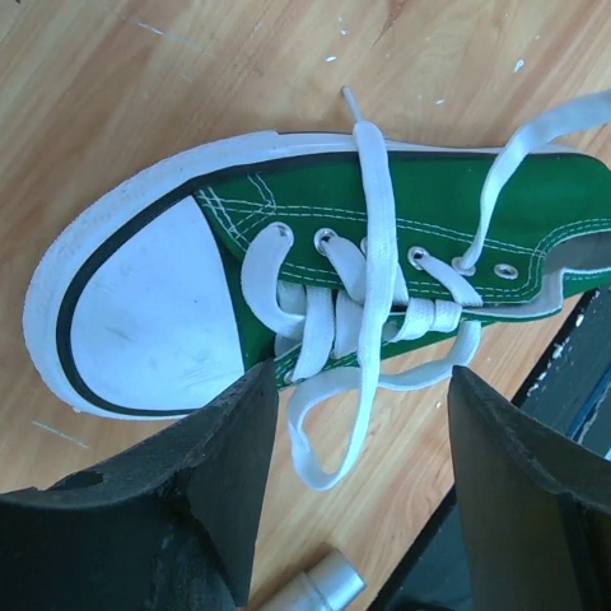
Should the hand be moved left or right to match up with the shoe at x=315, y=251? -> Left
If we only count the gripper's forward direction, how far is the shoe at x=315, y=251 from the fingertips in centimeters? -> Approximately 4.8 cm
